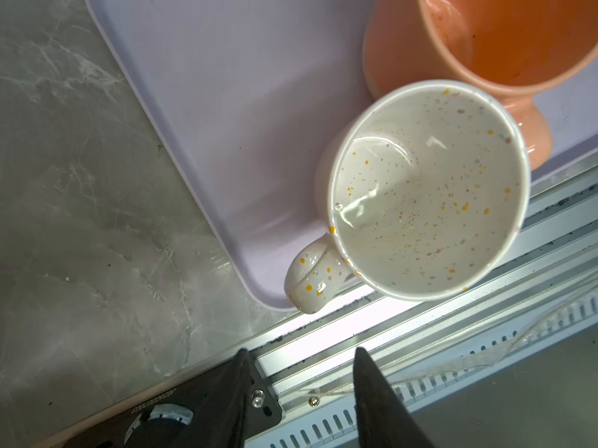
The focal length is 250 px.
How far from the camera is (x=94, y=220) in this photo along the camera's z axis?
202 mm

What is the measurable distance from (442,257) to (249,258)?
139 mm

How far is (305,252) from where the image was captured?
150mm

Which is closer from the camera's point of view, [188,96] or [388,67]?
[388,67]

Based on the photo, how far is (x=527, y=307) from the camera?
22.7 cm

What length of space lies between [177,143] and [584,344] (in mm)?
398

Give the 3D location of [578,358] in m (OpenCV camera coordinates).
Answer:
(0.266, 0.120, 0.236)

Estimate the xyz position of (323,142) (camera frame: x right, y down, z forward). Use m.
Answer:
(0.019, -0.059, 0.193)

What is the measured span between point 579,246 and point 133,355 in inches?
15.92

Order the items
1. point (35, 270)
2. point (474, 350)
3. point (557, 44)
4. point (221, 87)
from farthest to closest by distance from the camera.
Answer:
point (474, 350) → point (35, 270) → point (221, 87) → point (557, 44)

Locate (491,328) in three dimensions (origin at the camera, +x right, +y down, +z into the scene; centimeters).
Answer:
(17.8, 9.0, 23.0)

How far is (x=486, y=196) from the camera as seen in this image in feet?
0.408

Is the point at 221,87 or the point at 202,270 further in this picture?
the point at 202,270

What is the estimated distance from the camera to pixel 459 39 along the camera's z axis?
172 millimetres

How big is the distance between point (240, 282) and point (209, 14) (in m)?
0.188

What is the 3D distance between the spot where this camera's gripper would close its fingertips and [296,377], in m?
0.162

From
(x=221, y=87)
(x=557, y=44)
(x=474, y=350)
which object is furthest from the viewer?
(x=474, y=350)

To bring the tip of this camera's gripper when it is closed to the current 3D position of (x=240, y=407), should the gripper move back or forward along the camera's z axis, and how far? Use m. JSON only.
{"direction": "back", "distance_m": 0.017}

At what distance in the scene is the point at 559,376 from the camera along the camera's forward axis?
0.784 ft

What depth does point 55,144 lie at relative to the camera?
19.1 centimetres

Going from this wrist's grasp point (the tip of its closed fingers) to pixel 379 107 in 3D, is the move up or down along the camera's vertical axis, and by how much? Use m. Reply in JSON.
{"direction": "up", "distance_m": 0.093}

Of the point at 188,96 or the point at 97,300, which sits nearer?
the point at 188,96

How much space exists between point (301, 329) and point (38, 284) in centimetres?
22.1

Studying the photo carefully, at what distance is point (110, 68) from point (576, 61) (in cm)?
26.7

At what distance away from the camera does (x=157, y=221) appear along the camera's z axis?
20.4 centimetres

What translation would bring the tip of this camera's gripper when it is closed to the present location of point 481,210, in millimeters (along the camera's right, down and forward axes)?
(92, -56, 31)

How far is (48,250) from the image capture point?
0.206m
